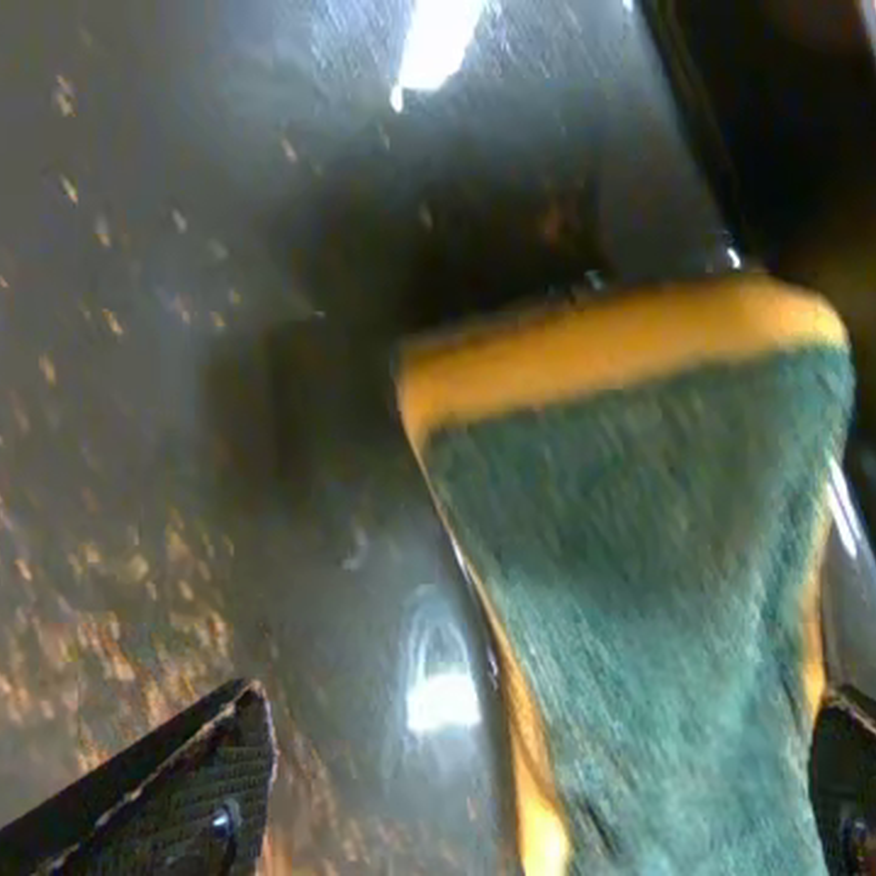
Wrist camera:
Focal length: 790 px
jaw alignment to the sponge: Right: 1.0 centimetres and up: 3.6 centimetres
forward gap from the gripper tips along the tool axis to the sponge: 0.9 centimetres
